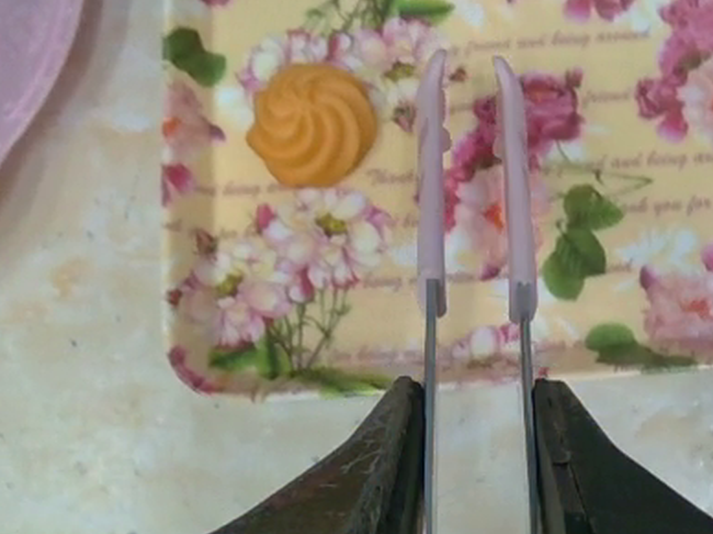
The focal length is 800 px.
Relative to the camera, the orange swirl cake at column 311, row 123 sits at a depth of 257 millimetres.
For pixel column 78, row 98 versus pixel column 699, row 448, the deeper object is pixel column 78, row 98.
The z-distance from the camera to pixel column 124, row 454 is 268 millimetres.
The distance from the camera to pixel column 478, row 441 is 242 millimetres.
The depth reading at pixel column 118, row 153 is 290 millimetres.
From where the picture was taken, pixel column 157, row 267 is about 279 millimetres away.
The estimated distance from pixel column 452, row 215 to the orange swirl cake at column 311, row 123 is 53 millimetres.
